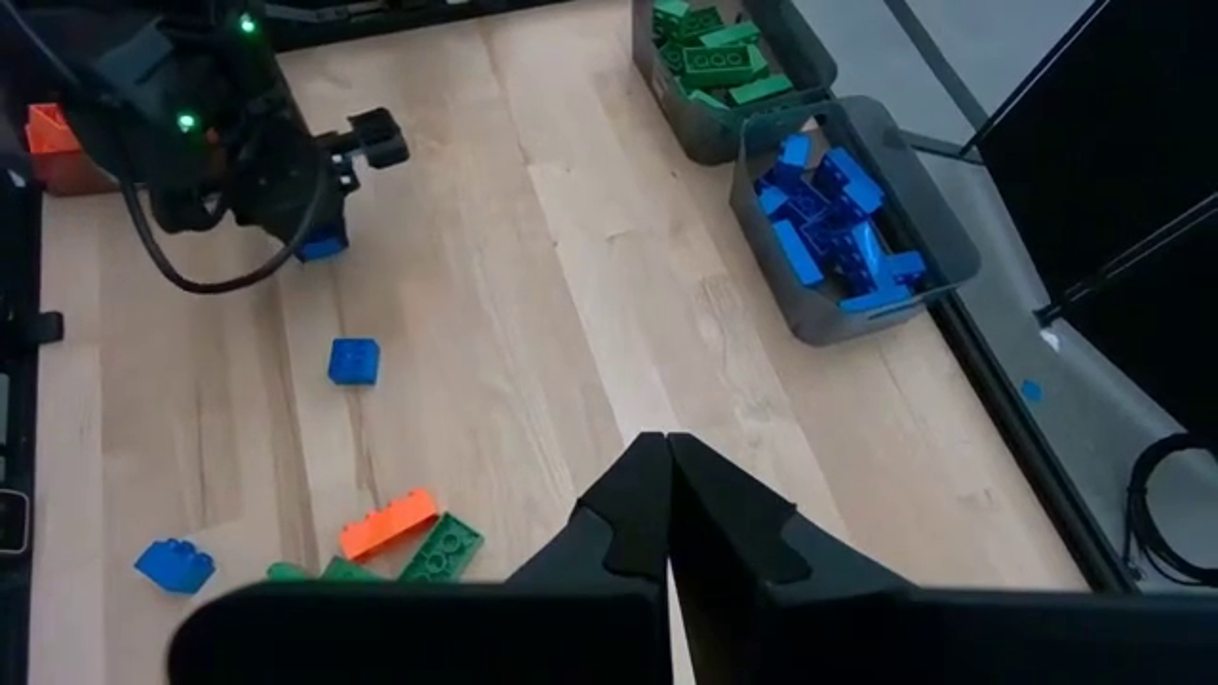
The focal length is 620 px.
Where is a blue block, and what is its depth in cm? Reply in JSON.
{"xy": [172, 562], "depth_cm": 40.2}
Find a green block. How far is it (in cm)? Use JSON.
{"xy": [438, 564], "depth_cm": 42.1}
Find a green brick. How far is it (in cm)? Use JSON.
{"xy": [771, 86], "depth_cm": 60.0}
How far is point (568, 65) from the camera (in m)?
0.647
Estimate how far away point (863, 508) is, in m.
0.475
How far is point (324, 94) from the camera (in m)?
0.612
